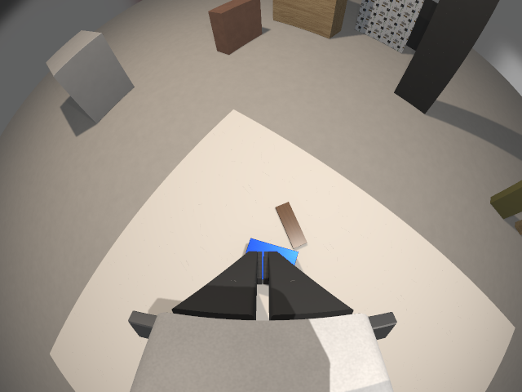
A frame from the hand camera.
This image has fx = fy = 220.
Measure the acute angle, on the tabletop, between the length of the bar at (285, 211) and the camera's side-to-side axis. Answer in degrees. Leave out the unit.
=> 68
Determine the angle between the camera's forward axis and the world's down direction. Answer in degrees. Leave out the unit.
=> 20
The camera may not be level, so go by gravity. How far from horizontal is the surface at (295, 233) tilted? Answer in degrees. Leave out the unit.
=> 0
